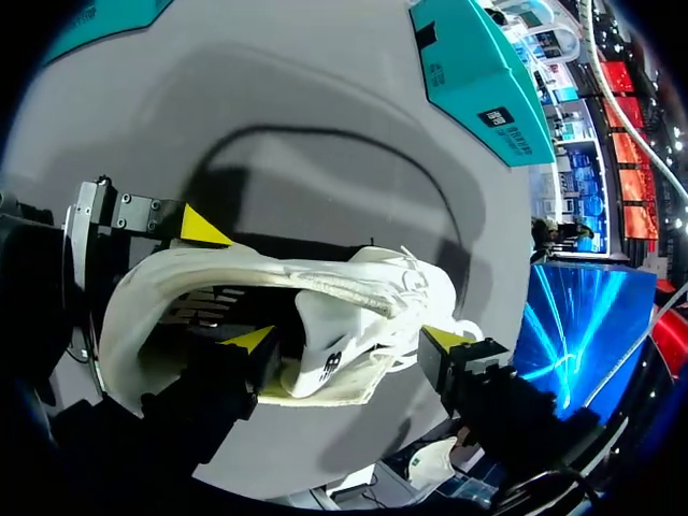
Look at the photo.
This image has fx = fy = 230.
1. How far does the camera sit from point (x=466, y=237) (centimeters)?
33.3 cm
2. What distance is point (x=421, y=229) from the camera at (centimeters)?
27.2 cm
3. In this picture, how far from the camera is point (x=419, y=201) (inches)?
10.6 in
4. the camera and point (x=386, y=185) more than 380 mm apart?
no
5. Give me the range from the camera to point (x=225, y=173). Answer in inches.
6.1 in
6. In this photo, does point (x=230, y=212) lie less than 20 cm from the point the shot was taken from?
yes
